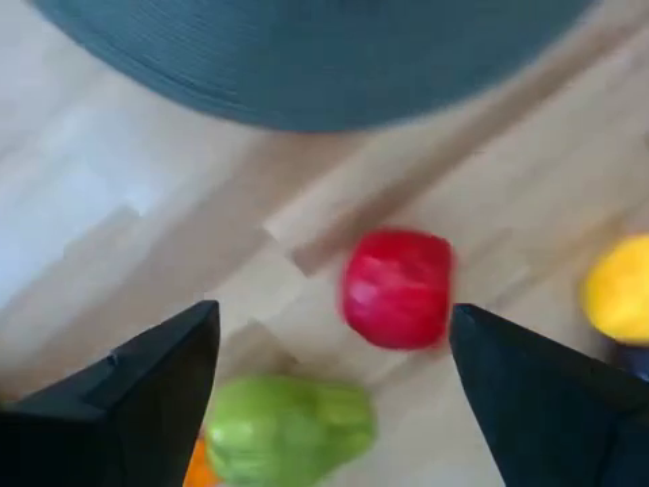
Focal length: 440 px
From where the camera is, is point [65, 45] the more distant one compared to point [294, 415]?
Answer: no
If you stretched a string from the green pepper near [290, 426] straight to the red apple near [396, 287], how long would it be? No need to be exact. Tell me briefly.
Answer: Just about 10 cm.
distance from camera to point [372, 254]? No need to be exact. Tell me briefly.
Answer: 22 cm from the camera.
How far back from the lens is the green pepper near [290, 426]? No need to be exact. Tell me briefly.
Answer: 24 cm.
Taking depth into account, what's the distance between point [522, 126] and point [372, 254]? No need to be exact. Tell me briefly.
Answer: That's roughly 12 cm.
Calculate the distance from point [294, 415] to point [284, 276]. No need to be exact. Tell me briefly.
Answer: It's about 8 cm.
